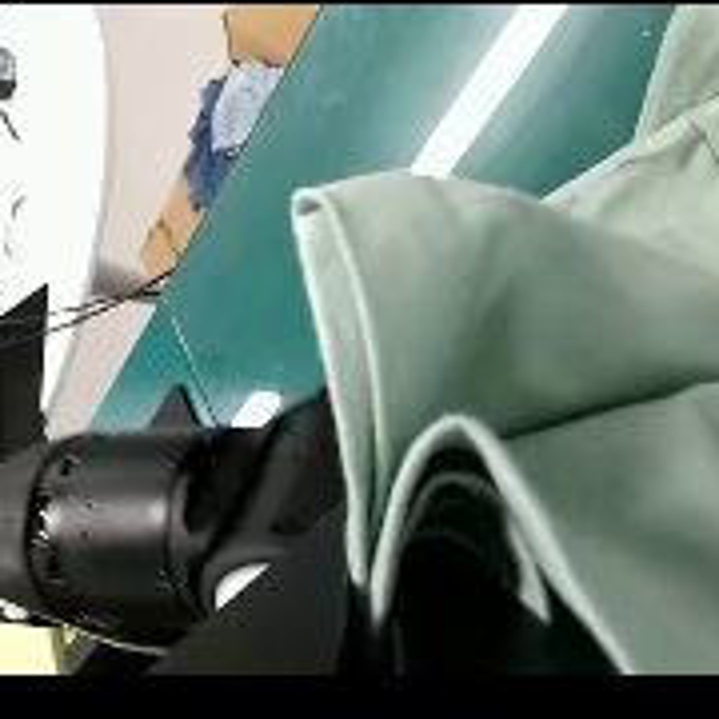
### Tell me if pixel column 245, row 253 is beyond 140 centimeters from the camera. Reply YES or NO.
NO.

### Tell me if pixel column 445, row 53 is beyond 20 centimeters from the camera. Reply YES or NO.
YES.

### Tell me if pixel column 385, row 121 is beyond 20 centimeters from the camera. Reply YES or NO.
YES.

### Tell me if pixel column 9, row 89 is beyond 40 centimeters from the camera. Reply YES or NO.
YES.

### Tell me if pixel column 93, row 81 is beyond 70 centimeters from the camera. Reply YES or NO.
YES.

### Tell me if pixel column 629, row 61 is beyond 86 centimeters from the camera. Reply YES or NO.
NO.

